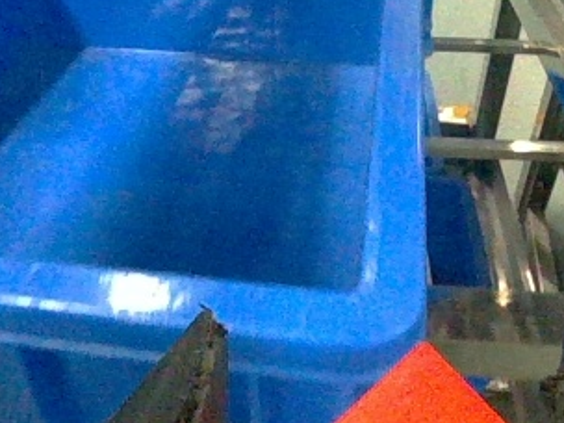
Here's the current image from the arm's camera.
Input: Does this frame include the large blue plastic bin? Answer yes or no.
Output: yes
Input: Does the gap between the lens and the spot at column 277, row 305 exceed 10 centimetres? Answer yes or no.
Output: yes
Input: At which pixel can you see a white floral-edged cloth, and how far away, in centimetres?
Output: This photo doesn't show any white floral-edged cloth.
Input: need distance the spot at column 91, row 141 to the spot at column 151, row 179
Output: Just about 6.8 centimetres.
